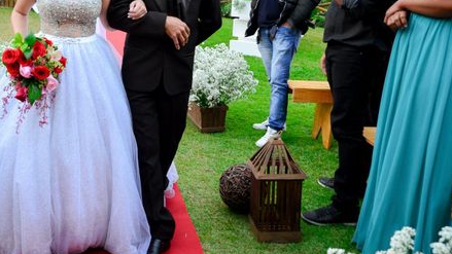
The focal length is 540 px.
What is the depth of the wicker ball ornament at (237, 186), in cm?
390.6
